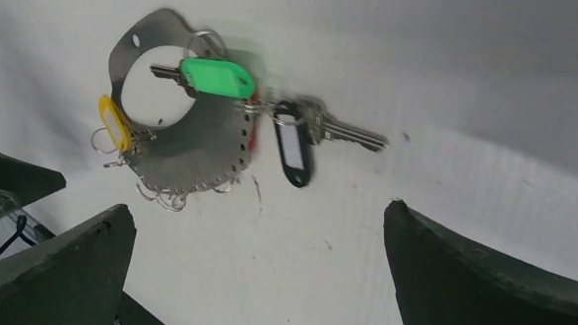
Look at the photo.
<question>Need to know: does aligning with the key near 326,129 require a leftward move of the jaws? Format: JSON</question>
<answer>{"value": false}</answer>
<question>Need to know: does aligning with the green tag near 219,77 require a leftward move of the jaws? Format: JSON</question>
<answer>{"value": true}</answer>
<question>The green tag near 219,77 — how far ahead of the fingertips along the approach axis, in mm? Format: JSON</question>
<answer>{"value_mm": 95}</answer>
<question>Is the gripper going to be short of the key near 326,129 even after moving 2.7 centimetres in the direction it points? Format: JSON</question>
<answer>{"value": true}</answer>
